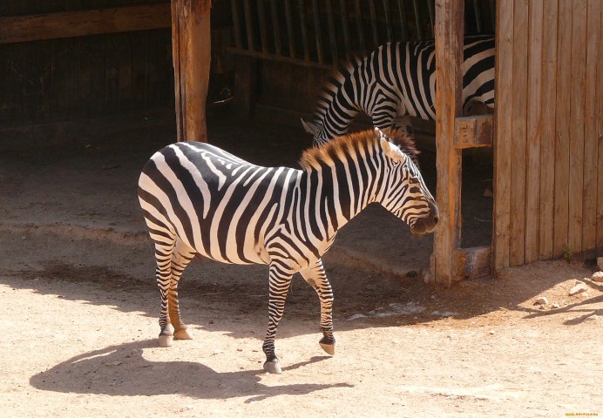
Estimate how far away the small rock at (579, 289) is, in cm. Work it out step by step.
Opposite edges: (568, 292), (587, 286)
True size ≈ 15.6 cm
Apparent size = √((587 - 568)² + (292 - 286)²) = 20 px
Focal length ≈ 2010 px
Depth = focal length × true size / apparent size = 2010 × 15.6 / 20 = 1567.8 cm
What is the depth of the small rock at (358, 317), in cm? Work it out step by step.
Opposite edges: (347, 319), (367, 316)
True size ≈ 15.3 cm
Apparent size = √((367 - 347)² + (319 - 316)²) = 20 px
Depth = focal length × true size / apparent size = 2010 × 15.3 / 20 = 1537.7 cm
